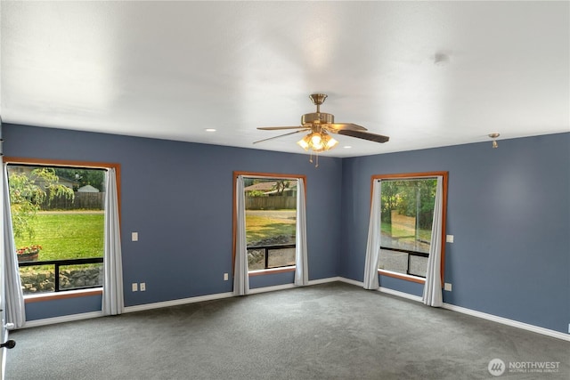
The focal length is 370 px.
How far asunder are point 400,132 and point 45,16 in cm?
381

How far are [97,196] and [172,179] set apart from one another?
1024 mm

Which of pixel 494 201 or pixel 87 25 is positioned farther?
pixel 494 201

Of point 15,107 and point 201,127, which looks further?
point 201,127

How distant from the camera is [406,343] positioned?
167 inches

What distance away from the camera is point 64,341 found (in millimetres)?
4094

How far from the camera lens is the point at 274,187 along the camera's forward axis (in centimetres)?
675

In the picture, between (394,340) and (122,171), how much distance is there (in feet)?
13.6

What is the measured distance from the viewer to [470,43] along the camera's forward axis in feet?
6.24

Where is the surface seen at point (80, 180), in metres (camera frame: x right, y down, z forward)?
(-2.75, -0.13, 4.97)

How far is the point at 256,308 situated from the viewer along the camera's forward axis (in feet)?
17.8

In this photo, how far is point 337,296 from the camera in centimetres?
617

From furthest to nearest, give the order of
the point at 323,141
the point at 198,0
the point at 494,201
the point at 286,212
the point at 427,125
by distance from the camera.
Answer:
the point at 286,212
the point at 494,201
the point at 427,125
the point at 323,141
the point at 198,0

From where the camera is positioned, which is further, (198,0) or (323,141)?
(323,141)

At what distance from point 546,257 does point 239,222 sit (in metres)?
4.27

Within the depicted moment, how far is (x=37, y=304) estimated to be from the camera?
454cm

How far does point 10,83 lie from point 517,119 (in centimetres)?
449

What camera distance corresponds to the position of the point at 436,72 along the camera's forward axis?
2.35m

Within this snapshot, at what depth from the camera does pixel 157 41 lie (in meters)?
1.95

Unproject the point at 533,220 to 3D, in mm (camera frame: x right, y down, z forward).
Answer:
(3157, 384, 4676)

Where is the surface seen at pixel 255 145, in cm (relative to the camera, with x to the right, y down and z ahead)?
(-49, -73, 600)

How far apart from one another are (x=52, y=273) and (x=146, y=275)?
1156mm

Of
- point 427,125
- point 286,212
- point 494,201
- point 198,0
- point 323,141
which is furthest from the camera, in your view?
point 286,212
